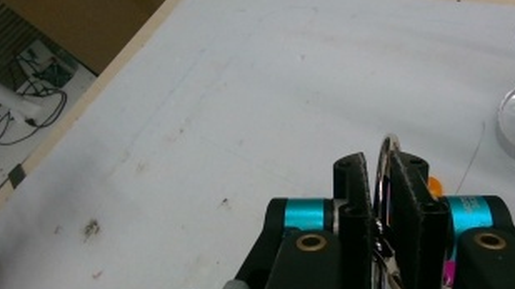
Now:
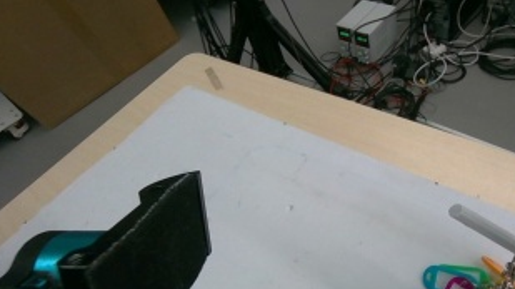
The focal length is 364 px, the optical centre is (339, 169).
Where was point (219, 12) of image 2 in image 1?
out of view
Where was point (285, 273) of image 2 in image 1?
[297, 114]
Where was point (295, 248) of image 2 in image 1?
[306, 91]
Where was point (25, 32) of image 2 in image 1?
out of view
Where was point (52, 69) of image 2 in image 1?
[113, 31]
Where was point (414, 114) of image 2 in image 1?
hidden
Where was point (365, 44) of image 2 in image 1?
out of view
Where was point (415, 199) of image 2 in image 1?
[434, 21]
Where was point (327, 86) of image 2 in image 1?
hidden
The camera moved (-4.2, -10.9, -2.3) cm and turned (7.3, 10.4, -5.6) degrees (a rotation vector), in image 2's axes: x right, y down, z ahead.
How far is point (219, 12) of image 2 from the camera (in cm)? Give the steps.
Same point in image 1: out of view, so can't triangulate
Depth by eye ~ 198.0 cm
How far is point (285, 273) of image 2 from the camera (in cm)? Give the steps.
Same point in image 1: (297, 114)
Lens distortion: small
Without the rotation = (297, 114) rotated by (-7.3, -10.4, 5.6) degrees = (232, 152)
Shift in y = 152 - 273 = -121 px
Pixels from centre = 152 - 169 = -17 px
Depth = (focal length * move down - pixels from centre * move ahead) / shift = (364 * (-10.9) - (-17) * (-2.3)) / (-121) = (-3967.6 - 39.1) / (-121) = -4006.7 / (-121) = 33.1 cm
